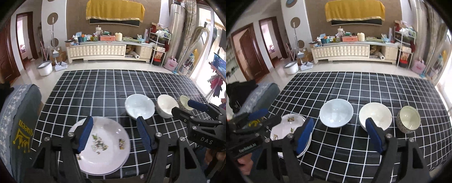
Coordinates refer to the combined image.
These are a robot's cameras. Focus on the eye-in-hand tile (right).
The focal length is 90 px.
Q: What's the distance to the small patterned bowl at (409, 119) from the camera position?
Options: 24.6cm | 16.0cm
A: 24.6cm
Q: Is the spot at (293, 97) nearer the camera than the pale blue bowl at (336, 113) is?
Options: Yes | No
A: No
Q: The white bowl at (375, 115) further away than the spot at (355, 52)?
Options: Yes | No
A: No
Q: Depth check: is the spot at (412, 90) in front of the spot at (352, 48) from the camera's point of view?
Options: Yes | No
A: Yes
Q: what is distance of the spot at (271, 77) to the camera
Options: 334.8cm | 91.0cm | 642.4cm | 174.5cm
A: 174.5cm
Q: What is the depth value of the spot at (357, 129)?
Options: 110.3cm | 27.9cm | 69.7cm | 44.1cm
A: 27.9cm
